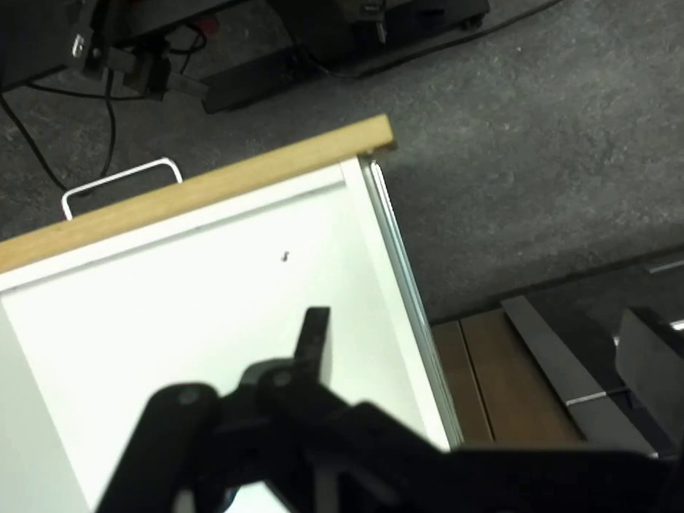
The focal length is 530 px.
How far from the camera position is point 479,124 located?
3.806ft

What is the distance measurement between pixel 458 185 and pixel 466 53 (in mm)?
283

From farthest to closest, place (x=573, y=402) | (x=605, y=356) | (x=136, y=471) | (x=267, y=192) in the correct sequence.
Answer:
1. (x=605, y=356)
2. (x=573, y=402)
3. (x=267, y=192)
4. (x=136, y=471)

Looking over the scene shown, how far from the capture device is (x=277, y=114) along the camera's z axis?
1.23m

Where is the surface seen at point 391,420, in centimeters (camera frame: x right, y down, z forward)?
(0.9, 2.9, 9.5)

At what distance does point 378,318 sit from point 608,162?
34.48 inches

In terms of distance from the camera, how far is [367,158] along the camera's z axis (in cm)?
42.4

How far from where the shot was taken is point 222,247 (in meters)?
0.50

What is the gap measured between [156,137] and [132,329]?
0.87 m

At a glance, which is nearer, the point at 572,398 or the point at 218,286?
the point at 218,286

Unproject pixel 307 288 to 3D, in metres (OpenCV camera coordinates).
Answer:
(-0.031, 0.030, 0.494)

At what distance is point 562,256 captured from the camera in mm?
1169

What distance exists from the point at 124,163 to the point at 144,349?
2.983ft

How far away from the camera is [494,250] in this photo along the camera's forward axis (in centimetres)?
119.2

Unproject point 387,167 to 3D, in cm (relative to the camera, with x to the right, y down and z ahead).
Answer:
(10.5, -20.1, 120.7)

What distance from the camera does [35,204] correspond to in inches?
56.43

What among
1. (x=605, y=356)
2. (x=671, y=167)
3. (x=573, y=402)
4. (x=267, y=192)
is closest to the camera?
(x=267, y=192)

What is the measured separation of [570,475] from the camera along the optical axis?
8.8cm

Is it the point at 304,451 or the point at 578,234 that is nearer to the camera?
the point at 304,451

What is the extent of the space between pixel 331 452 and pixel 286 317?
0.41 metres

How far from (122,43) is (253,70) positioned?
0.76 meters

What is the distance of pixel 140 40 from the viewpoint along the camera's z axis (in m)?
0.50

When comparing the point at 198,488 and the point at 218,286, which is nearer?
the point at 198,488
